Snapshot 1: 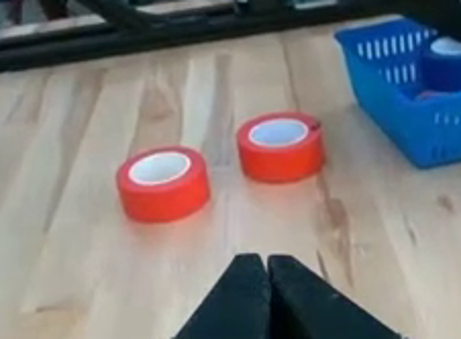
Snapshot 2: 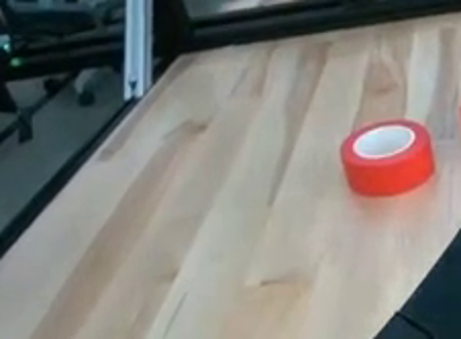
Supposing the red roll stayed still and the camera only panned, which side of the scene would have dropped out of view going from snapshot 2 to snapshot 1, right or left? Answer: left
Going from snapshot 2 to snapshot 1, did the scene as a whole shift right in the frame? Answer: no
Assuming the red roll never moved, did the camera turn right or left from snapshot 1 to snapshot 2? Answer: left
